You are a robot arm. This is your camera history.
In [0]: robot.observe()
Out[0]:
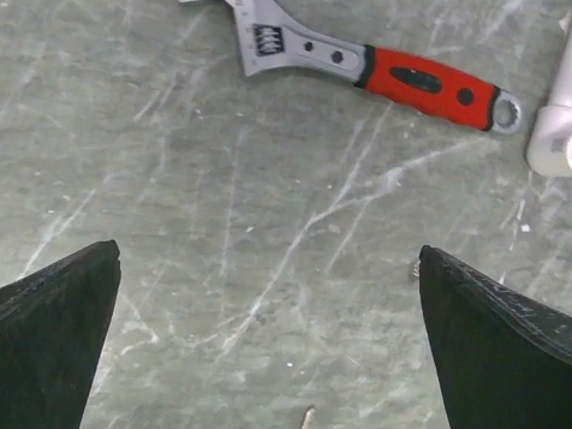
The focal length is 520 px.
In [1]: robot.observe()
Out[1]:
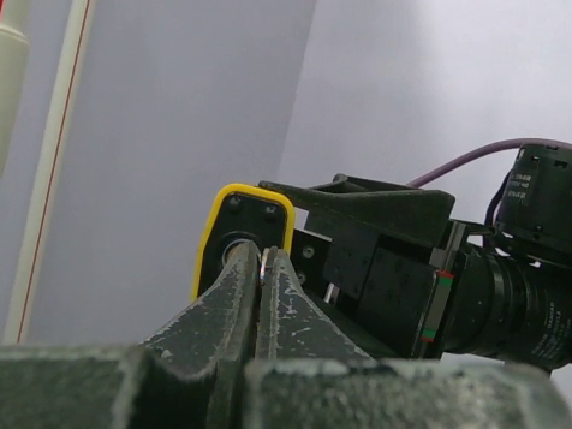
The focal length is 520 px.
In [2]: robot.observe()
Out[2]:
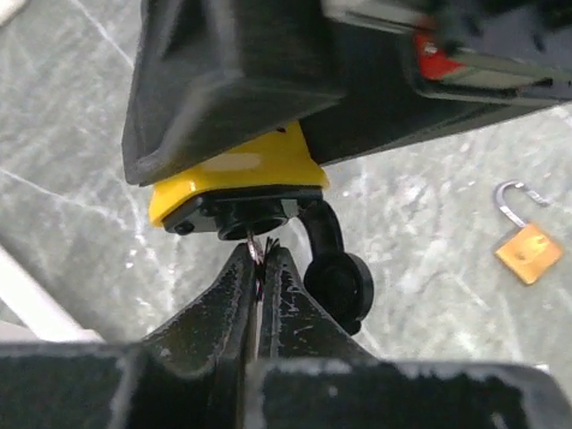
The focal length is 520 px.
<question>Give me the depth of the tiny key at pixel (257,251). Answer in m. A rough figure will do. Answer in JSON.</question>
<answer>{"estimate_m": 0.13}</answer>
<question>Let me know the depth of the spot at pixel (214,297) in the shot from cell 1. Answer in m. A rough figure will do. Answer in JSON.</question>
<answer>{"estimate_m": 0.10}</answer>
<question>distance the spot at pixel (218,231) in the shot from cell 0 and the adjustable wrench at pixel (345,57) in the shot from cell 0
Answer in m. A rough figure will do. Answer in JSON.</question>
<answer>{"estimate_m": 0.14}</answer>
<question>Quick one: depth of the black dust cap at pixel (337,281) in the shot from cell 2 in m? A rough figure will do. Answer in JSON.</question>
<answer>{"estimate_m": 0.15}</answer>
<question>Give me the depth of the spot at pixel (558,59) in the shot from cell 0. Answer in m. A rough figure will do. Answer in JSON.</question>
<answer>{"estimate_m": 0.40}</answer>
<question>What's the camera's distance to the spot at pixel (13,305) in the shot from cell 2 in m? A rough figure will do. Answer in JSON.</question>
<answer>{"estimate_m": 0.39}</answer>
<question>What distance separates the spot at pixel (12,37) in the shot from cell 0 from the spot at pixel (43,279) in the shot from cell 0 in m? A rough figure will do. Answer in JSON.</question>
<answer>{"estimate_m": 0.25}</answer>
